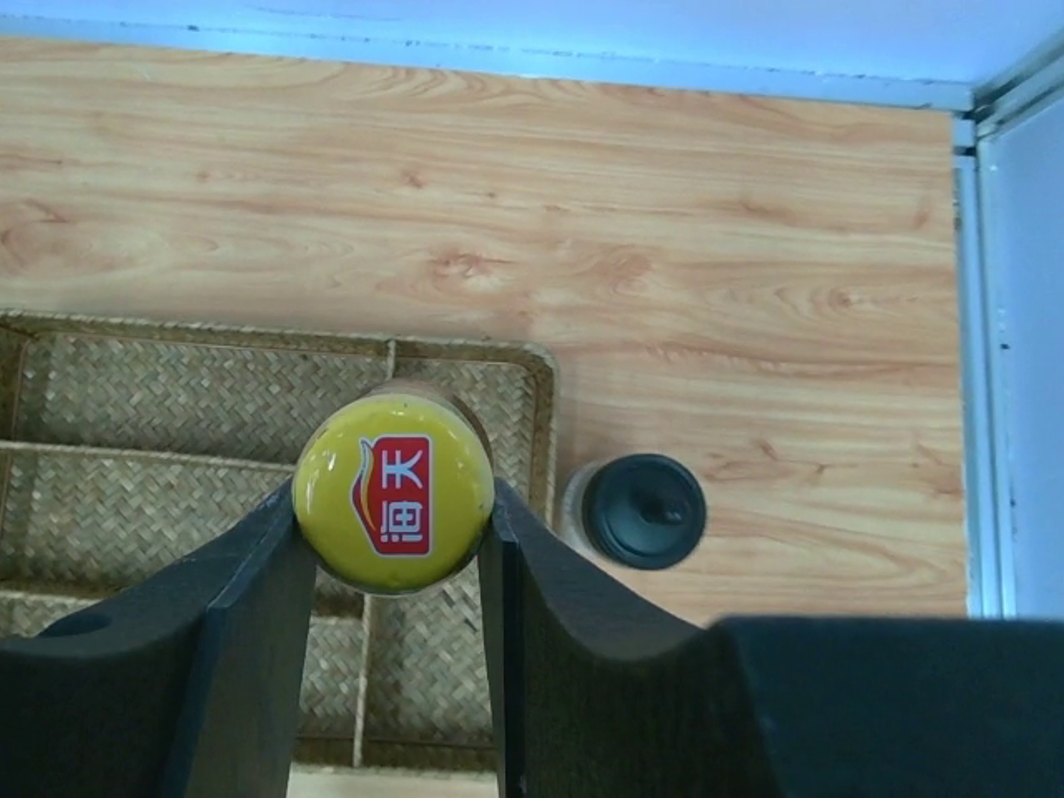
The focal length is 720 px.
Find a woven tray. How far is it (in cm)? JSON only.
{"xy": [142, 423], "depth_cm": 47.9}
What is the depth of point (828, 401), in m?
0.495
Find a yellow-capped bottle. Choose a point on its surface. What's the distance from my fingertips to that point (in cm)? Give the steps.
Where the fingertips would meet: at (398, 489), depth ≈ 14.9 cm
Yellow-capped bottle: at (391, 482), depth ≈ 11.9 cm
Ahead = object depth − fingertip depth = 11.9 − 14.9 = -3.0 cm
Right of the fingertips ≈ 0.0 cm
Down from the fingertips ≈ -0.5 cm
Distance = √(ahead² + right² + down²) = √((-3.0)² + 0.0² + (-0.5)²) = 3.0 cm
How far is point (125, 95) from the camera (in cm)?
51.3
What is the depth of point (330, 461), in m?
0.119
